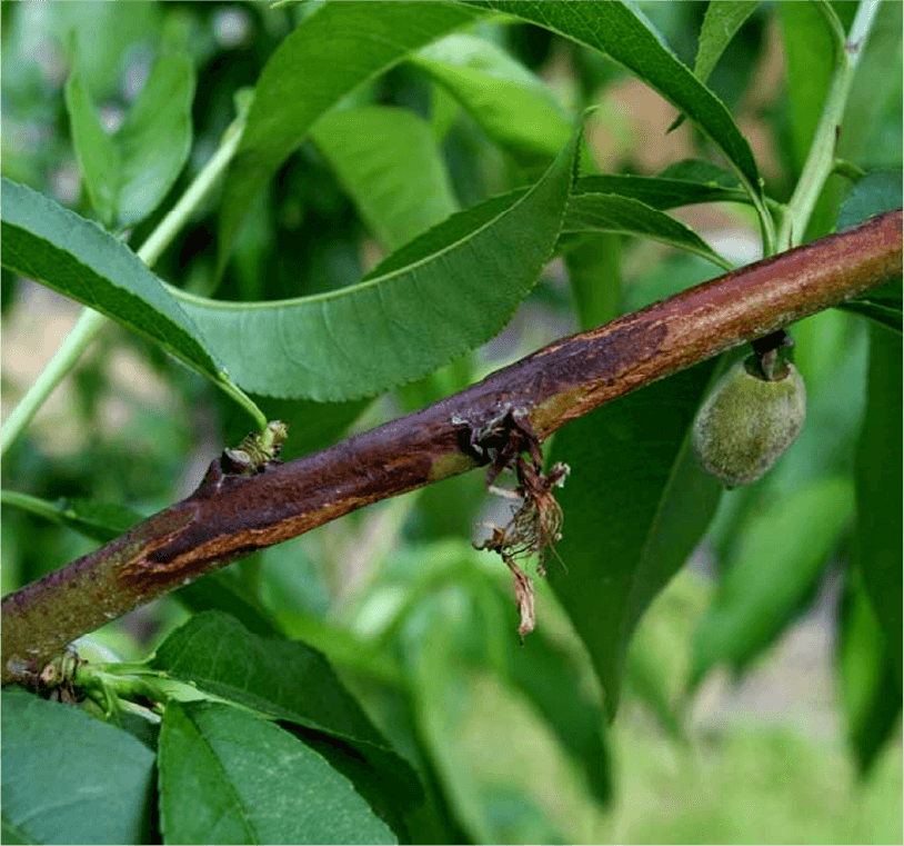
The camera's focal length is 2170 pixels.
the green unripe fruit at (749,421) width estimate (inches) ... 0.6
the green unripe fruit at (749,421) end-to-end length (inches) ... 0.8
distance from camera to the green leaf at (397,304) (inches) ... 13.8
